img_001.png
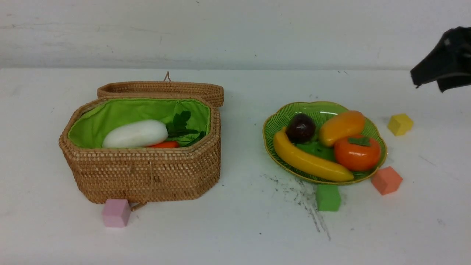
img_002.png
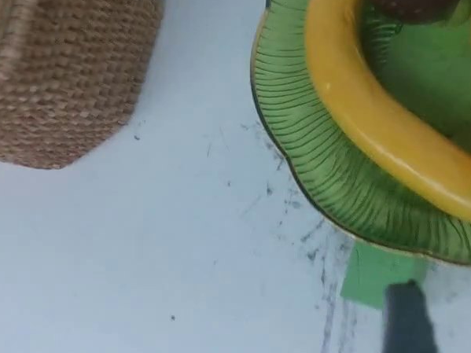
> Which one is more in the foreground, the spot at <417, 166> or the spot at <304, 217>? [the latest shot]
the spot at <417, 166>
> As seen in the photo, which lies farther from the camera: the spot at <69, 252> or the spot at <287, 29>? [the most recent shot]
the spot at <69, 252>
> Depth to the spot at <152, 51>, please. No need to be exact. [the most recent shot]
50 centimeters
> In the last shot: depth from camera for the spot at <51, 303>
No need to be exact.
50 centimeters
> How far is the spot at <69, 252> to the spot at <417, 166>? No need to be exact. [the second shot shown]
26 centimeters
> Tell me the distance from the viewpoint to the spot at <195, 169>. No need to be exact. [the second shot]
47 centimeters
